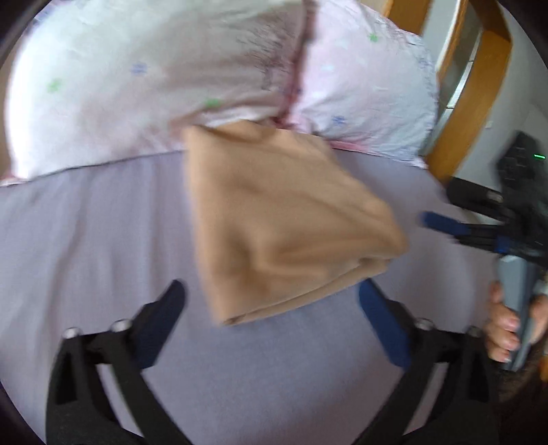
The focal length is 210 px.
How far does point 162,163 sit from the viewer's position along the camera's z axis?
0.244 metres

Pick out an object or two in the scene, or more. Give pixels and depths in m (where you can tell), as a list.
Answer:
- lavender sheet (85, 240)
- floral pillows (136, 85): 0.188 m
- tan garment (284, 223)

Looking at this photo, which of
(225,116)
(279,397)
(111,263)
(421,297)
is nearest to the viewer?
(279,397)

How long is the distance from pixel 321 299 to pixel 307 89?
1.159ft

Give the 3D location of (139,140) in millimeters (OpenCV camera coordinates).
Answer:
(-199, -121, 244)

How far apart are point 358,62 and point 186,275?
453mm

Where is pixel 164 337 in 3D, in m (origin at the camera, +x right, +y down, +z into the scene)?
(-0.051, 0.053, 0.077)

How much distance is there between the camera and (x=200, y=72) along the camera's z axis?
0.222m

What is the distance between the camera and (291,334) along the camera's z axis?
0.155 metres

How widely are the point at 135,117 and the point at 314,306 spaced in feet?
1.057

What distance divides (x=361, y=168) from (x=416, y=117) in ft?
0.793

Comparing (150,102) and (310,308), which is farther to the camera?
(150,102)

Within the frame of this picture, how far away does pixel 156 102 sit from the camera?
8.63 inches

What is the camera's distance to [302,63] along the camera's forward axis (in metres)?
0.301

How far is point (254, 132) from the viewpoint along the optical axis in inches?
10.67

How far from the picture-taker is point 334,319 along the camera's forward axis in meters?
0.172

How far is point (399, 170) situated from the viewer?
17.95 inches

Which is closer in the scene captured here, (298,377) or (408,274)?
(298,377)
